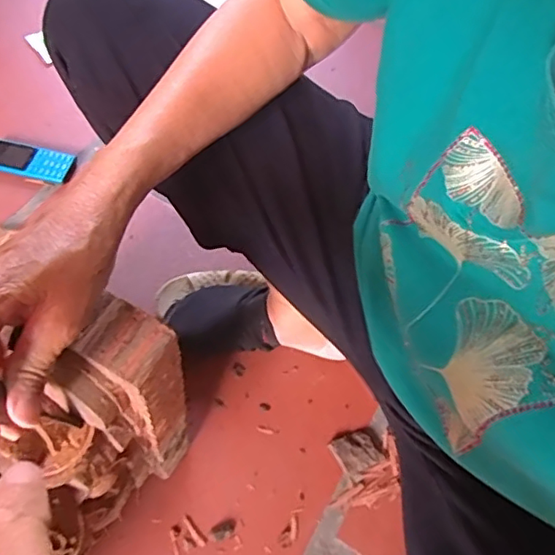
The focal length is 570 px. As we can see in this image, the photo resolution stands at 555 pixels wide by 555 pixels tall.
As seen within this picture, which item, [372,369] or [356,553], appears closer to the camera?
[372,369]

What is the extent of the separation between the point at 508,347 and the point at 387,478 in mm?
380

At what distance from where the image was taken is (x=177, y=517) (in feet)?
1.877

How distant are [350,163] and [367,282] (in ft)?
0.393

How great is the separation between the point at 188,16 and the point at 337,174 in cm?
16.8

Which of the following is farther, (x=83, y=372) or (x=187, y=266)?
(x=187, y=266)

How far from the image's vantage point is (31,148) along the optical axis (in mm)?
769

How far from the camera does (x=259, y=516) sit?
581 mm

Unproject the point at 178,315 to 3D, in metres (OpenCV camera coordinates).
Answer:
(-0.112, 0.042, 0.639)

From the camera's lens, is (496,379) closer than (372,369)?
Yes

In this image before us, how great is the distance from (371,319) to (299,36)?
0.650ft

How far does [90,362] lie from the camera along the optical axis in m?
0.344

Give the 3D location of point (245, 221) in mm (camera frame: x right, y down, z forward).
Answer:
(-26, -45, 451)

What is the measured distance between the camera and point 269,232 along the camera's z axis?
0.451 m

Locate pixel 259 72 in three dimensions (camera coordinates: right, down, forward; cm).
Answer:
(-1.2, -13.7, 36.9)

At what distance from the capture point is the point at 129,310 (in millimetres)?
359

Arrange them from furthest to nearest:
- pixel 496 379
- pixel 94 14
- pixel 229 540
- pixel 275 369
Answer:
pixel 275 369
pixel 229 540
pixel 94 14
pixel 496 379

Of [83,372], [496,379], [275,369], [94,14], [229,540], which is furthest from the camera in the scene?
[275,369]

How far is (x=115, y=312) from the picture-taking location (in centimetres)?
35.7

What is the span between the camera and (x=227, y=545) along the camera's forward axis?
0.565m

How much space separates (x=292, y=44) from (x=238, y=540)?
0.452 metres

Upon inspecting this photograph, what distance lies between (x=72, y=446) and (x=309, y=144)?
27.9 cm

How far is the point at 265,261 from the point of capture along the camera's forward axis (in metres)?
0.456
